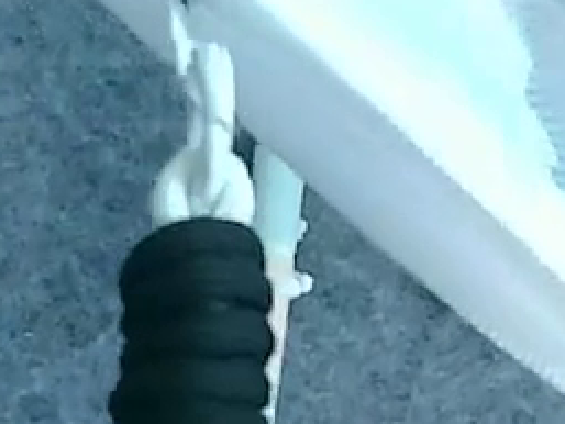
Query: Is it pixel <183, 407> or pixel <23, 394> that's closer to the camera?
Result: pixel <183, 407>
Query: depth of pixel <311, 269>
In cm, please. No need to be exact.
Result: 23
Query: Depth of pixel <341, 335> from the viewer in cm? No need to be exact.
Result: 23
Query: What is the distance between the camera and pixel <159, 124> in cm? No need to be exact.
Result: 24
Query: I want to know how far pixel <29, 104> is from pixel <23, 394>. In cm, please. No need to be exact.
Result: 7
